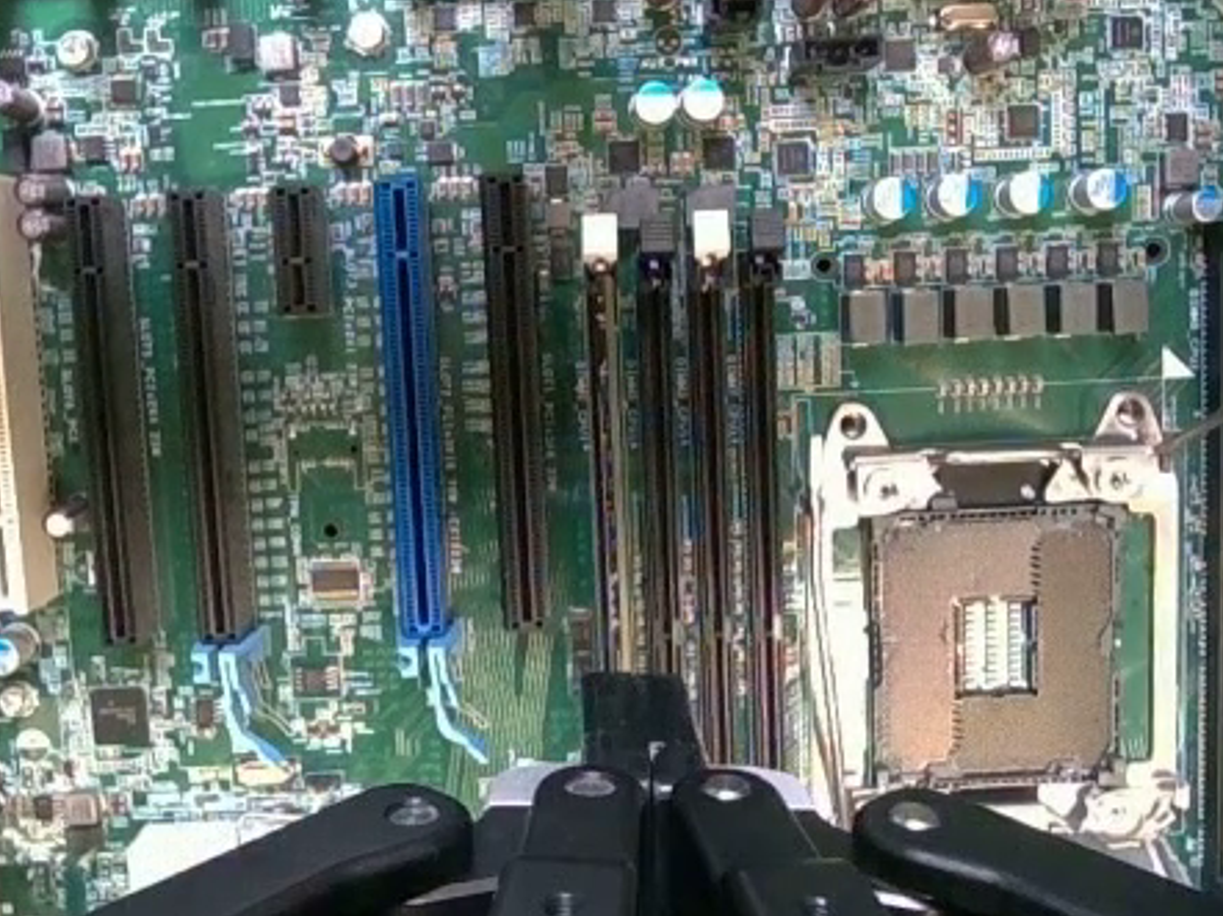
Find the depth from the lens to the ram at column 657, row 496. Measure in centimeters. The depth is 22 cm.
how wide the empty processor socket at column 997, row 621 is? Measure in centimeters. I'd put it at 5 cm.
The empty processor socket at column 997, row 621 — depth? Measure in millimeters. 223 mm from the camera.
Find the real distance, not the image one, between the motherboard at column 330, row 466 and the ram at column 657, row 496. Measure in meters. Around 0.07 m.
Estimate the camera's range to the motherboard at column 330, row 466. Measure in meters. 0.22 m, roughly.
